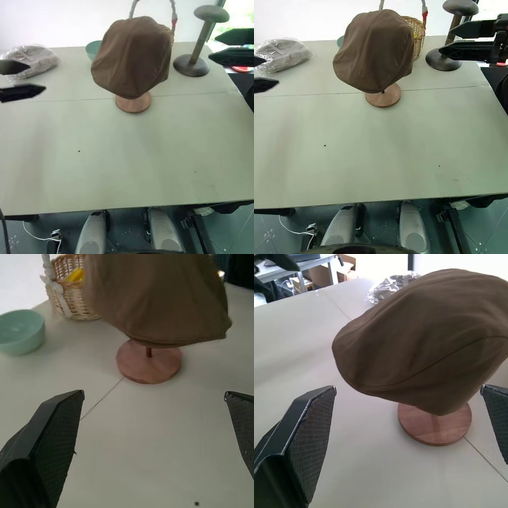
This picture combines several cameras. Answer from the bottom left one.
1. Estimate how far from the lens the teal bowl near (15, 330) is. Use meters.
0.517
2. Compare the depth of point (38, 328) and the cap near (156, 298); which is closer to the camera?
cap near (156, 298)
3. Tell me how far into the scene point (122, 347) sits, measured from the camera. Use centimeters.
46.6
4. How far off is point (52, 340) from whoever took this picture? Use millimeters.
515
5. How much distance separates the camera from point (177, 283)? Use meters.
0.237
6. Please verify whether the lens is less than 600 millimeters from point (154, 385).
Yes.
